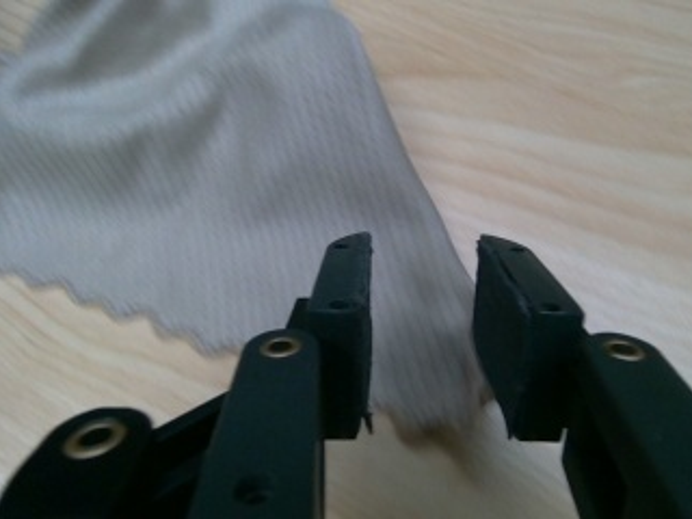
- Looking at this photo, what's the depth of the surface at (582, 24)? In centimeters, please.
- ~17.8cm
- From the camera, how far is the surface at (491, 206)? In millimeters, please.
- ~139mm
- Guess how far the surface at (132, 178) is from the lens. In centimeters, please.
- ~13.7cm
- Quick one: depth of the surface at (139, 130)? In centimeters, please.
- ~13.7cm
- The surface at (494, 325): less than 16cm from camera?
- yep
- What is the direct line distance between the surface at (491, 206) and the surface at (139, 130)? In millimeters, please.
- ~104mm
